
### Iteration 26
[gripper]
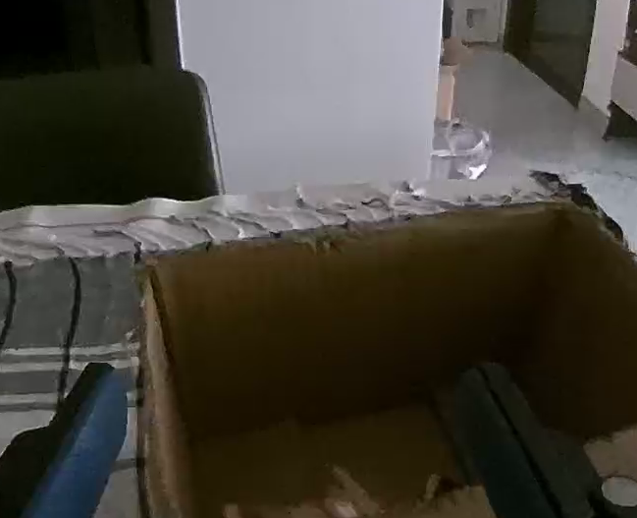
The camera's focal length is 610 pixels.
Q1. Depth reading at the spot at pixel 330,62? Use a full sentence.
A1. The z-distance from the camera to the spot at pixel 330,62 is 1.32 metres.

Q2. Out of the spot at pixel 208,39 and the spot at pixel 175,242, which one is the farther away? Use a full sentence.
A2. Between the spot at pixel 208,39 and the spot at pixel 175,242, the greater distance from the camera belongs to the spot at pixel 208,39.


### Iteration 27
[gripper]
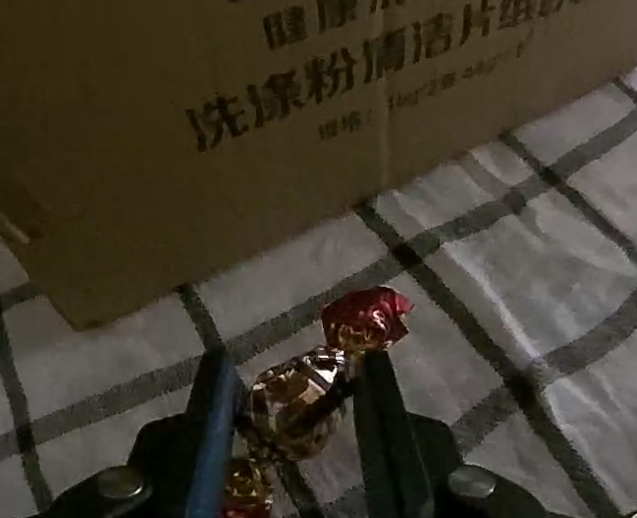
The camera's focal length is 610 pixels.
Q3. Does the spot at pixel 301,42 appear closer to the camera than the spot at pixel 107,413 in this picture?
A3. yep

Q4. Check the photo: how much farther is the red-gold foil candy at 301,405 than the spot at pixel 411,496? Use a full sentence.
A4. Along the optical axis, the red-gold foil candy at 301,405 is offset behind the spot at pixel 411,496 by 0.04 metres.


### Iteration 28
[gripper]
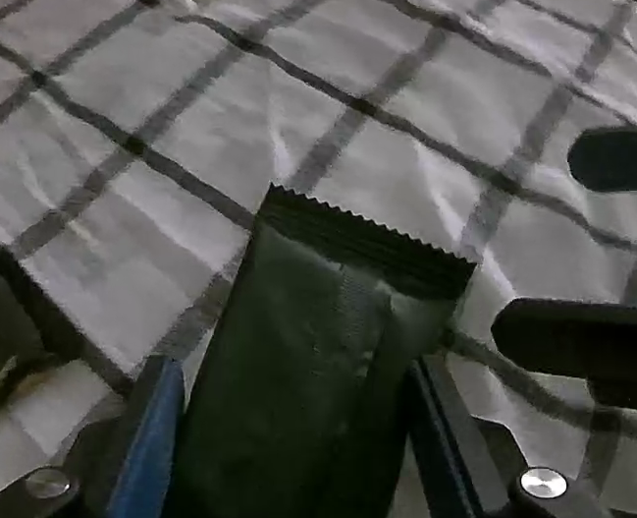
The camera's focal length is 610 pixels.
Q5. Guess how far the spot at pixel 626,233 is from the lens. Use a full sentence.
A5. The photo places the spot at pixel 626,233 at a depth of 0.18 metres.

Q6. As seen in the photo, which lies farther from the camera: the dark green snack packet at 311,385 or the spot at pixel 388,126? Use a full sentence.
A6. Depth comparison of the dark green snack packet at 311,385 and the spot at pixel 388,126: the farther is the spot at pixel 388,126.

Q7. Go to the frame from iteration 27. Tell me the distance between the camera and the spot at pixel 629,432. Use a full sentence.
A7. Seen from the camera, the spot at pixel 629,432 lies at a depth of 0.13 metres.

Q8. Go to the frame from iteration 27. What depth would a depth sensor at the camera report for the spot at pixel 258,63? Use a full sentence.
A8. The camera is separated from the spot at pixel 258,63 by 0.13 metres.

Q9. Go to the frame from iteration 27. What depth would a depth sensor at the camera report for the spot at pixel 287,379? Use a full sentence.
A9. The camera is separated from the spot at pixel 287,379 by 0.12 metres.

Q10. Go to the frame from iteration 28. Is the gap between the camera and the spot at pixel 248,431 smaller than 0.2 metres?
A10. yep

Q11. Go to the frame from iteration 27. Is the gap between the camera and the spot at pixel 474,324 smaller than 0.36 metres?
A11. yep

